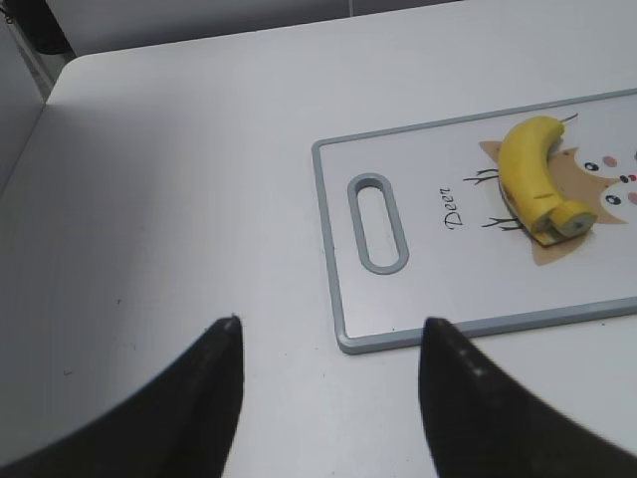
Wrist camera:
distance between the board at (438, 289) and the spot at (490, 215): 85 millimeters
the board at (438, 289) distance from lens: 370 millimeters
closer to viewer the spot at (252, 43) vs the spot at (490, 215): the spot at (490, 215)
